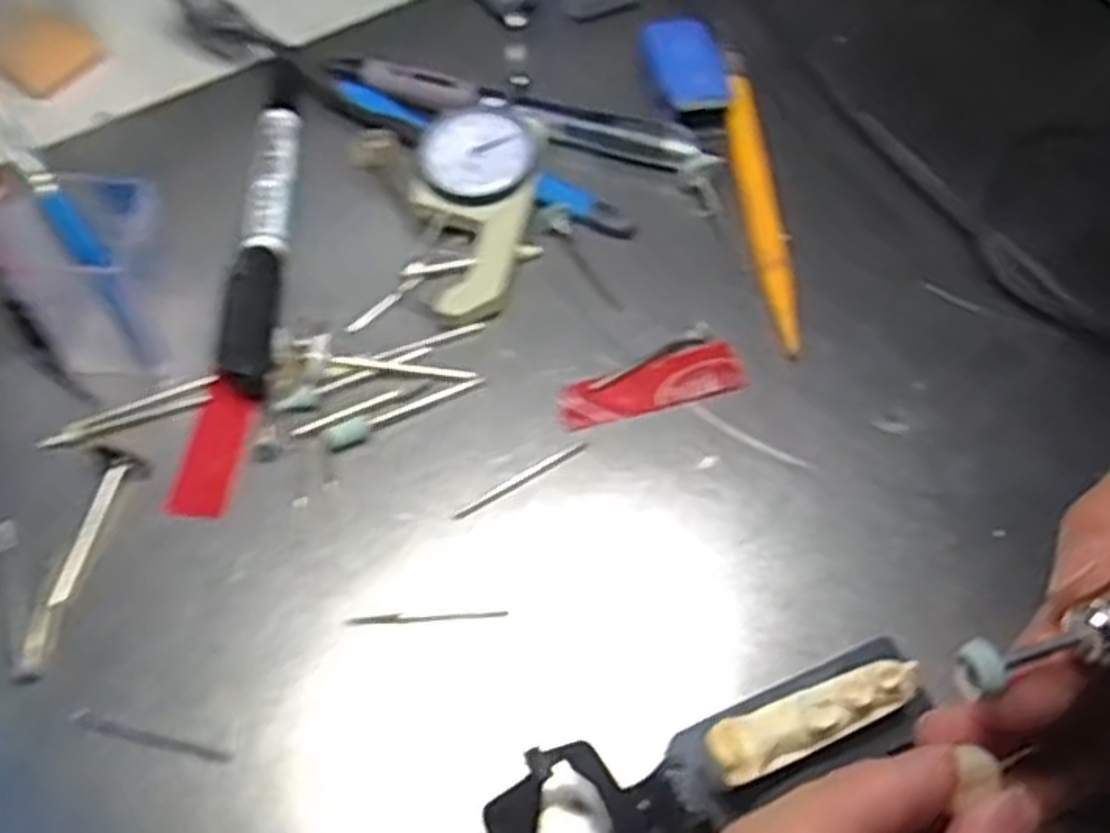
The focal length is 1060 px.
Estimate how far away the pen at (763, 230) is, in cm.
33.9
